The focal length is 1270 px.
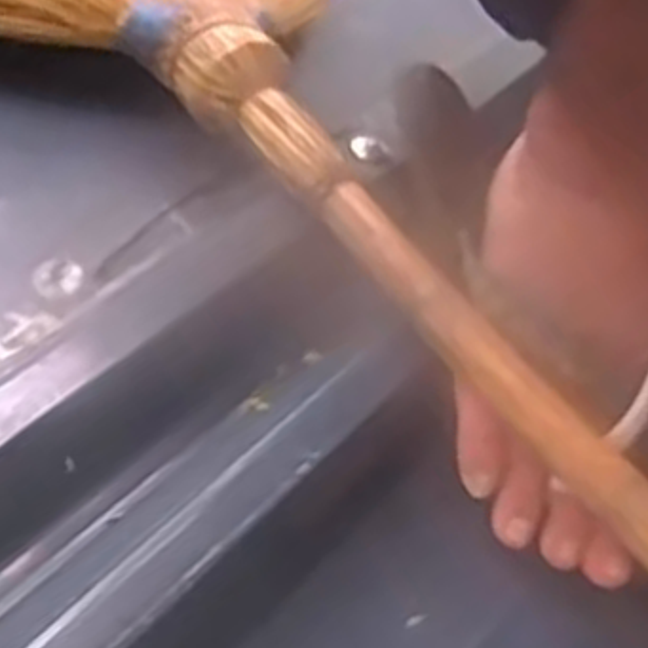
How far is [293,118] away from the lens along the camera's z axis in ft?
1.812

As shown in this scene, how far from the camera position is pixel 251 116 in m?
0.570

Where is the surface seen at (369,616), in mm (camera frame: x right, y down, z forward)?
(17, 107, 459)

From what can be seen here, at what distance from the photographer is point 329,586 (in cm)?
46.0

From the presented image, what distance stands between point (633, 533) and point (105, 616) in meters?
0.179

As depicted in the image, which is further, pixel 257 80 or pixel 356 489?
pixel 257 80

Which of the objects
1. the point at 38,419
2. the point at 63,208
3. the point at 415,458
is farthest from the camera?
the point at 63,208

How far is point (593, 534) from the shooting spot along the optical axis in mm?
488

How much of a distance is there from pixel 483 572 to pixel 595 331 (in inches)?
4.28

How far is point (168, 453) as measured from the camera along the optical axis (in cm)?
48.7

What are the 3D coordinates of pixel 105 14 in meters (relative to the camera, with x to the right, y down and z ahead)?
(-0.099, -0.139, 0.584)

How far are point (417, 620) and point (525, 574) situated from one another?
2.19 inches

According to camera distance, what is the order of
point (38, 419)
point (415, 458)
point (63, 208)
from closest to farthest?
1. point (38, 419)
2. point (415, 458)
3. point (63, 208)

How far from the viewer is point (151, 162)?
59.5 centimetres

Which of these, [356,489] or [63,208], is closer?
[356,489]

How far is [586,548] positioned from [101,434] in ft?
0.621

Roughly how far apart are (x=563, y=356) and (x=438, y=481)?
0.074m

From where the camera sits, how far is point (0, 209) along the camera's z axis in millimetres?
548

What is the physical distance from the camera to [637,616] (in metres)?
0.499

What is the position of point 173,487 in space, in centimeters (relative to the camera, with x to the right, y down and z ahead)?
(-5.5, 6.0, 46.1)

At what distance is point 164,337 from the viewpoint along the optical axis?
49.0cm

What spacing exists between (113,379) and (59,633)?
11.3 centimetres

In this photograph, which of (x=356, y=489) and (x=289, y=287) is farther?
(x=289, y=287)
